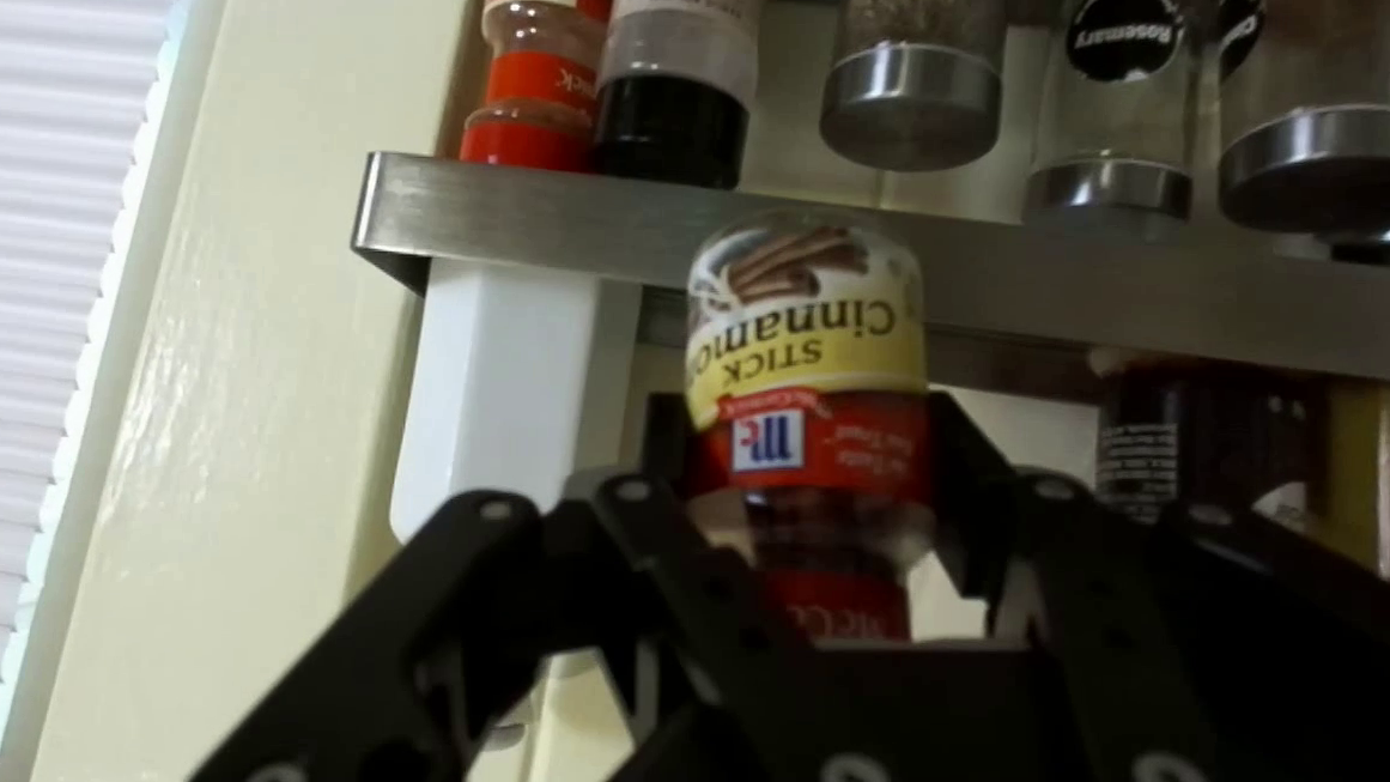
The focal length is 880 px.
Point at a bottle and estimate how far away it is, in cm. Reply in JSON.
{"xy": [679, 55], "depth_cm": 22.8}
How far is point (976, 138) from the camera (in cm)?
22.1
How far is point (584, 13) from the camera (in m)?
0.256
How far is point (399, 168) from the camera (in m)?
0.211
